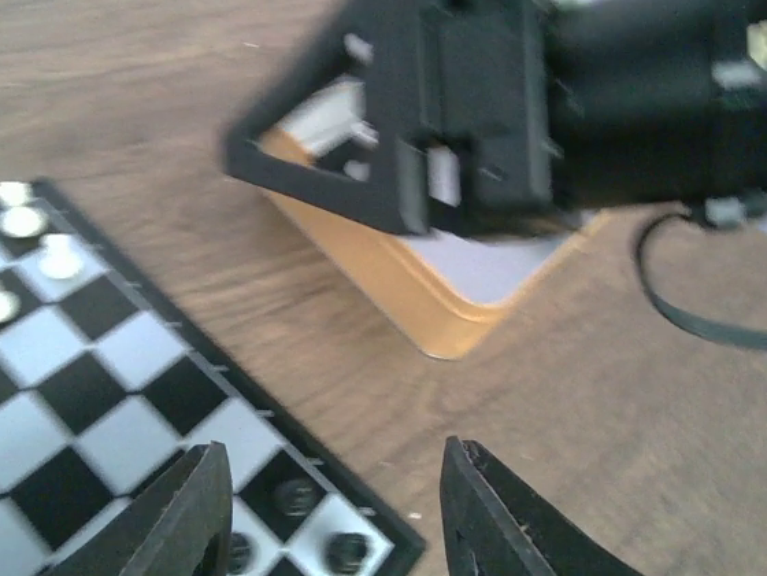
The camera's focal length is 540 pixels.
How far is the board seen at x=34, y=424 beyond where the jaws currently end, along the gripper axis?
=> 4.3 in
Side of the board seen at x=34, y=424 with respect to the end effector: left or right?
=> left
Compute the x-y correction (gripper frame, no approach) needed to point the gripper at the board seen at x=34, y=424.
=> left by 5.1 in; down by 3.2 in
